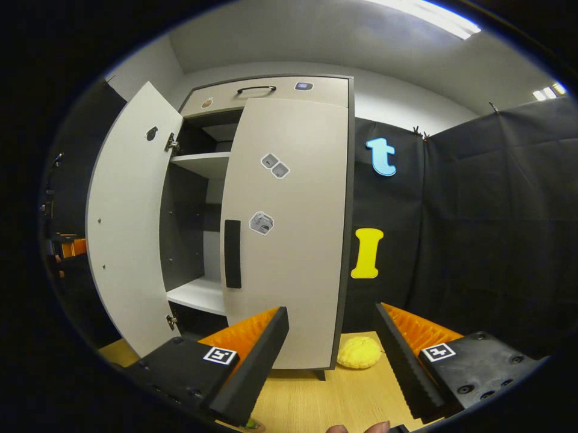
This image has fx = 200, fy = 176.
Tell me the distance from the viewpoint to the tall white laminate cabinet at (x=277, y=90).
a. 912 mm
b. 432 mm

b.

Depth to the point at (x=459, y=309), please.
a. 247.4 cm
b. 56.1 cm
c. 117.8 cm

b.

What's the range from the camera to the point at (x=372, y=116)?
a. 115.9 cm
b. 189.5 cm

a.

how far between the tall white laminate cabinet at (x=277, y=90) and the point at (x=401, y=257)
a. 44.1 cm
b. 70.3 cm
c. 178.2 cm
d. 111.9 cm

d.

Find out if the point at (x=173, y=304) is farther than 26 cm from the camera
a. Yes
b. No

a.

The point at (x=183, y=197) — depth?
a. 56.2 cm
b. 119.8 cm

a.

